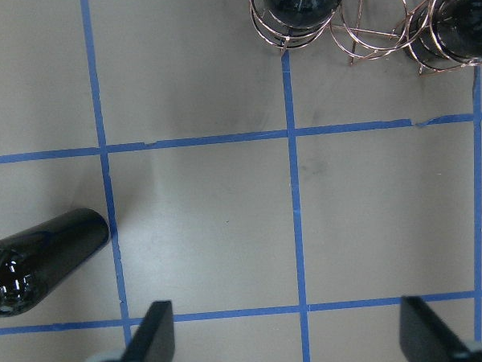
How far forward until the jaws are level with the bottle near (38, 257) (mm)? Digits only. 188
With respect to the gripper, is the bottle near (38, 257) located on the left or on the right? left
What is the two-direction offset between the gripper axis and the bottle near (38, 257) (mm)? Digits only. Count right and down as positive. [-219, 42]
